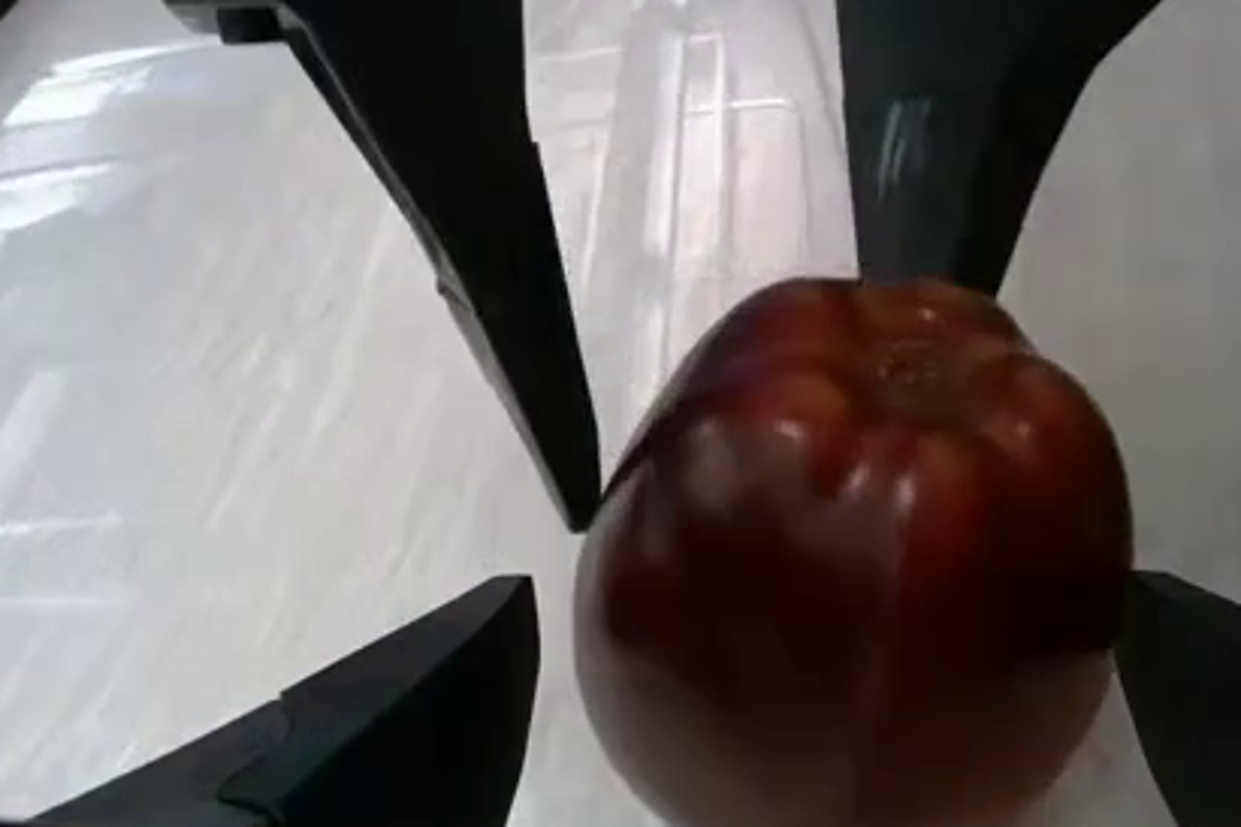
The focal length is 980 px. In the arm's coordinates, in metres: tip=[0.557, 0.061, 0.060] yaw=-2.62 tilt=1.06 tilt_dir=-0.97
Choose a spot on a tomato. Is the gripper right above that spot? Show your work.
Tomato: pixel (862, 596)
Spot straight below the gripper: (824, 623)
Error right in the picture ≈ 0.005 m
Error up in the picture ≈ -0.006 m (measured in the arm's xy plane; from this camera angle, the point appears above the landing spot)
Picture right, in the arm's axes = (cos(yaw), sin(yaw)) = (cos(-2.62), sin(-2.62)) = (-0.867, -0.498)
Picture up, in the arm's axes = (-sin(yaw), cos(yaw)) = (0.498, -0.867)
Move = error right * picture right + error up * picture up = 0.005 * (-0.867, -0.498) + (-0.006) * (0.498, -0.867) = (-0.007, 0.003) m
New position = tip + move = (0.557, 0.061) + (-0.007, 0.003) = (0.550, 0.064) m
Length of the move = sqrt((-0.007)^2 + 0.003^2) = 0.008 m
Lined up (within 0.02 m)? 0.008 < 0.02, so yes
